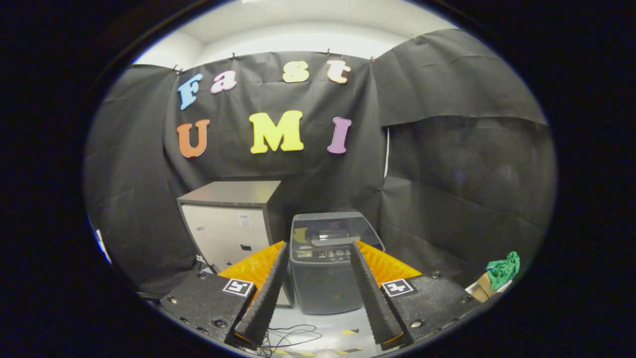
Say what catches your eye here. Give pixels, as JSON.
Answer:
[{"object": "small grey top-loading washing machine", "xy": [325, 268]}, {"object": "cardboard box", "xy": [479, 291]}]

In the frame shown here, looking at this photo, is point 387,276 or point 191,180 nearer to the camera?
point 387,276

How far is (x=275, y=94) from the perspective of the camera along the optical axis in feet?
1.347

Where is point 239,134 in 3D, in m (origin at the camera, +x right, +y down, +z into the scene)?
(-0.251, -0.158, 0.416)

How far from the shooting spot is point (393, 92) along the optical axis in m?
0.447

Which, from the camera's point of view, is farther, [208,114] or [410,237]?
[410,237]

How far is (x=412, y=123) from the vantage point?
0.447 meters

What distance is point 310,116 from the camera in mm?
448

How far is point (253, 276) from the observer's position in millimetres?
78

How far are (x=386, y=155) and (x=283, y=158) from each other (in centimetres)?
34.0

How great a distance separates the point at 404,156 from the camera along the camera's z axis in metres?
0.469

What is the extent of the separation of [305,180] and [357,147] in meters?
0.200

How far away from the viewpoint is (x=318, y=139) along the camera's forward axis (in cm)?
46.4

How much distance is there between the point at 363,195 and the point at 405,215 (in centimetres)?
17.0

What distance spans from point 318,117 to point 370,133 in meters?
0.181

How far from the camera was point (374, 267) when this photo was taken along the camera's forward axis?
9.3cm

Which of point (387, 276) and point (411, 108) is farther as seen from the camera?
point (411, 108)

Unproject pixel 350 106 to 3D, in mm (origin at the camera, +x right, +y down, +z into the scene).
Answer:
(92, -280, 468)
